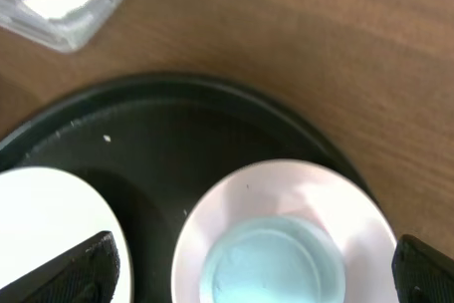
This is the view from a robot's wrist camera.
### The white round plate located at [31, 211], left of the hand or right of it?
left

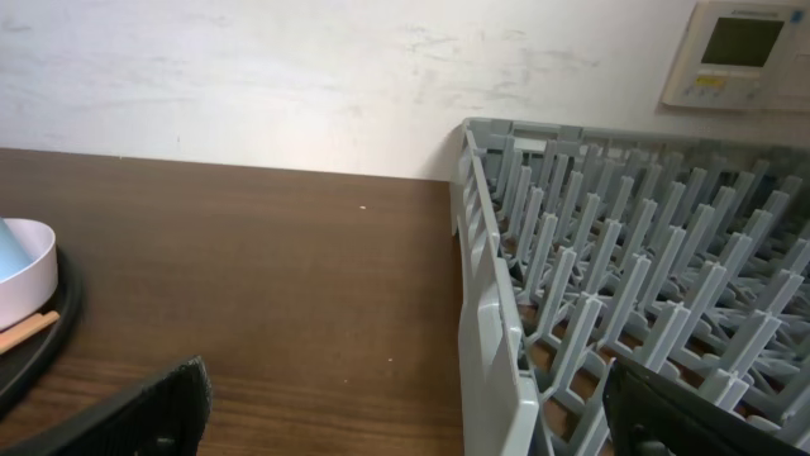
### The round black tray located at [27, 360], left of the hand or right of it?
left

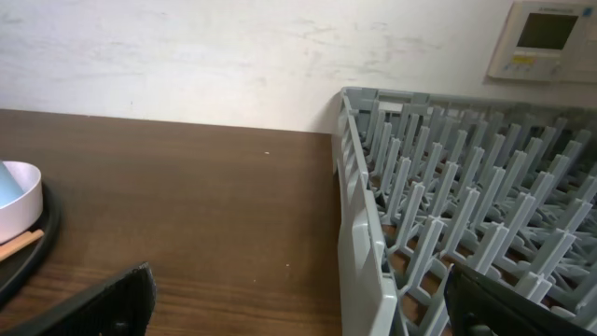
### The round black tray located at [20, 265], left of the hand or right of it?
left

